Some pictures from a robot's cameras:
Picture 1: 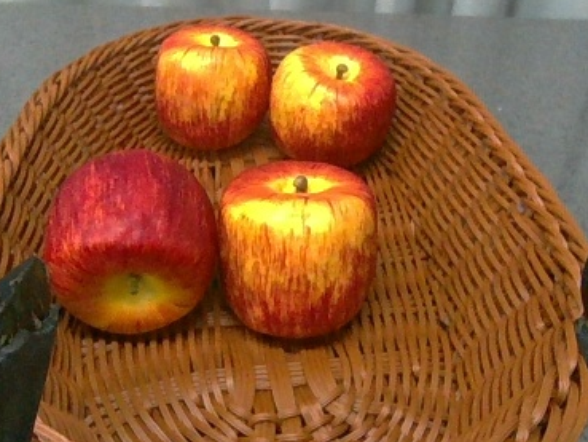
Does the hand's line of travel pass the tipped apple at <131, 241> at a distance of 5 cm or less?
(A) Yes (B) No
B
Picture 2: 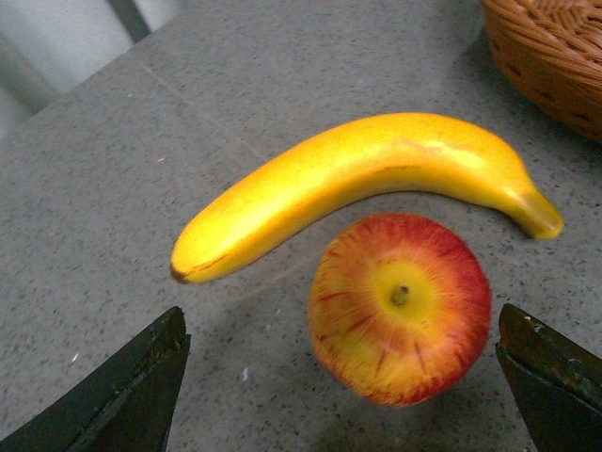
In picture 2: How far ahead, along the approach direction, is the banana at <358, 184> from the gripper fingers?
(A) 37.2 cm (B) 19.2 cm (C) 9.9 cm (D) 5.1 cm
C
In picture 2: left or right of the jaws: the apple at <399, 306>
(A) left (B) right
B
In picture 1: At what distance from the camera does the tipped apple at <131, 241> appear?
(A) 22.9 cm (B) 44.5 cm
A
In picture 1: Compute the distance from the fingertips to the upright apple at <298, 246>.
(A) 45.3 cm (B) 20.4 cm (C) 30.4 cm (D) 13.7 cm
D
